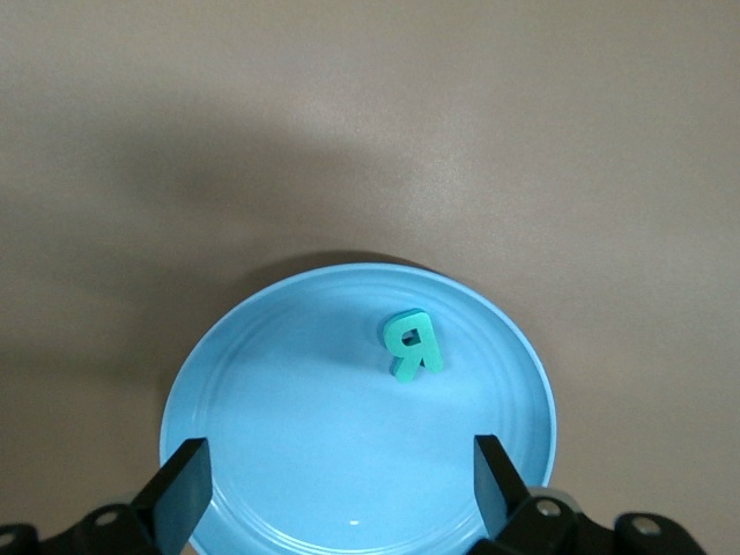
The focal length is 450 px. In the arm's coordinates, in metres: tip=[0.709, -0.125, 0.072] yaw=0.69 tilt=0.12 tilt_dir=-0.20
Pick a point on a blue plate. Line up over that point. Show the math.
Blue plate: pixel (338, 457)
Spot straight below the gripper: (340, 367)
Error right in the image ≈ -0.003 m
Error up in the image ≈ -0.052 m
Image right, in the arm's axes = (cos(yaw), sin(yaw)) = (cos(0.69), sin(0.69)) = (0.771, 0.637)
Image up, in the arm's axes = (-sin(yaw), cos(yaw)) = (-0.637, 0.771)
Move = error right · image right + error up · image up = -0.003 · (0.771, 0.637) + (-0.052) · (-0.637, 0.771) = (0.031, -0.042) m
New position = tip + move = (0.709, -0.125) + (0.031, -0.042) = (0.740, -0.167) m
Distance to move = √(0.031² + (-0.042)²) = 0.052 m
Lined up before moving (within 0.02 m)? 0.052 ≥ 0.02, so no
